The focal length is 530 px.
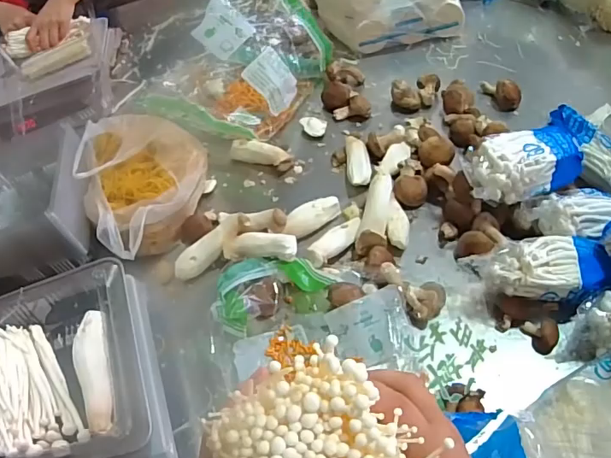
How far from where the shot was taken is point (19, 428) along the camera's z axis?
42.2 cm

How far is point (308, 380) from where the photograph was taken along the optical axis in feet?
0.809

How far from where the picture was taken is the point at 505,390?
58.0 cm

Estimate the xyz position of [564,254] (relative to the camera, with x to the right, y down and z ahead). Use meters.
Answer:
(0.321, 0.017, 0.591)

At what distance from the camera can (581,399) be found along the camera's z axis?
493mm

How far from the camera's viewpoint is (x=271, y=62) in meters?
0.801

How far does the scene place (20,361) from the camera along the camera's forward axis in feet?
1.557

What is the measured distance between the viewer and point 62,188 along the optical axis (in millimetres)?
644

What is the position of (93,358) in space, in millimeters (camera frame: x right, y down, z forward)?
(-205, 124, 471)

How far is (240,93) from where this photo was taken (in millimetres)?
907

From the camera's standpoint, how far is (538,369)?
1.944 ft
